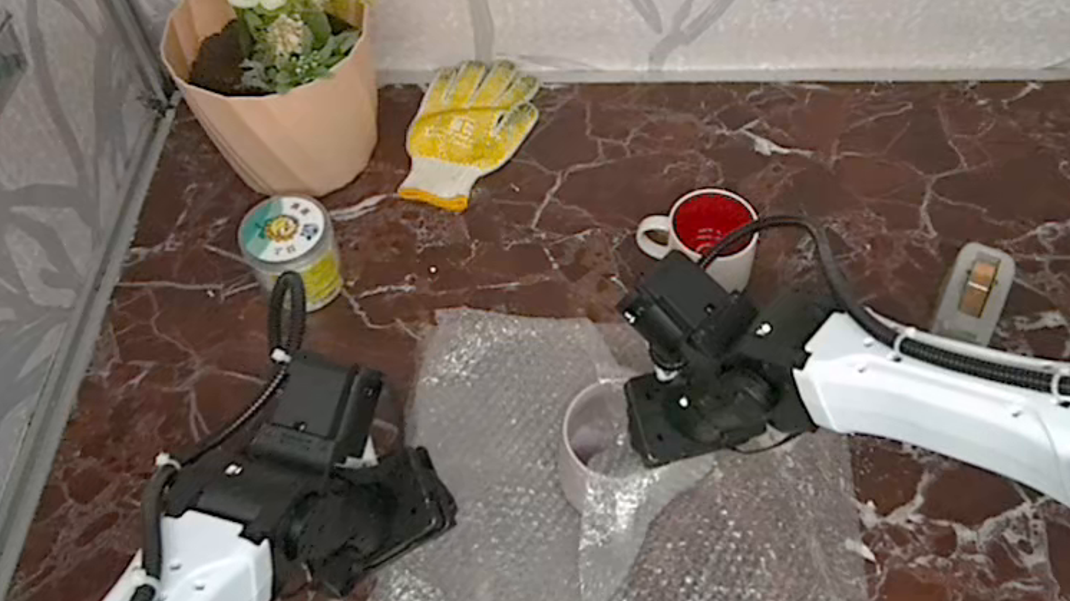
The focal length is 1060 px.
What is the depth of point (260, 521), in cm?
57.3
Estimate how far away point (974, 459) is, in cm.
55.9
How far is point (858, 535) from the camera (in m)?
0.89
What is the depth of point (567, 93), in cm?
122.5
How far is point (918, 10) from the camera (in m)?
1.21
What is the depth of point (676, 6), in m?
1.20
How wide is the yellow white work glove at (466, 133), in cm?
12.6
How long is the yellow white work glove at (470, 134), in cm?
20.9
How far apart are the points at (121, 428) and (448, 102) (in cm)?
47.4
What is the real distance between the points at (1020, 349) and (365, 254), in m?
0.65
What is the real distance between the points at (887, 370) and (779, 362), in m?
0.07
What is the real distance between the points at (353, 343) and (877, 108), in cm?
63.0
